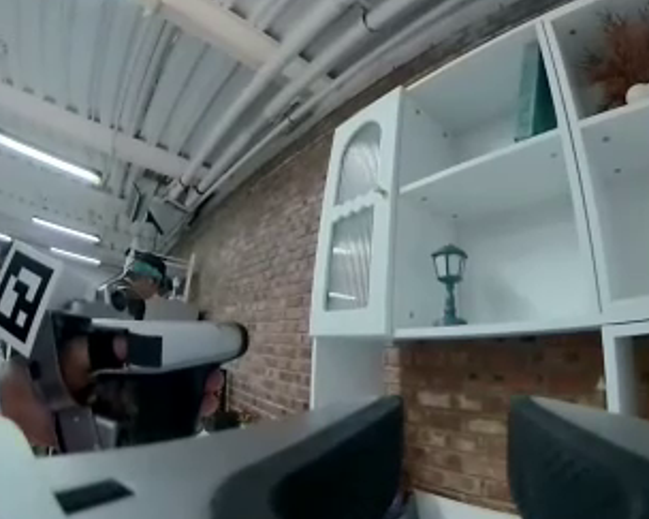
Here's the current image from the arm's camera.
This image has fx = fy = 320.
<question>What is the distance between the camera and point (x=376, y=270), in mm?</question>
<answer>698</answer>
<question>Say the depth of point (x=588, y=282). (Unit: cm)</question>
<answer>33.9</answer>
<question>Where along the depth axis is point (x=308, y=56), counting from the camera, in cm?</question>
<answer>166.6</answer>
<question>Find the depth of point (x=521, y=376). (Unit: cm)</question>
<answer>66.6</answer>
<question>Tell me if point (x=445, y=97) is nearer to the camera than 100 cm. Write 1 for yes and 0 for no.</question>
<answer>1</answer>
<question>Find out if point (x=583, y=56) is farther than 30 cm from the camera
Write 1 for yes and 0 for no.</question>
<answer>1</answer>
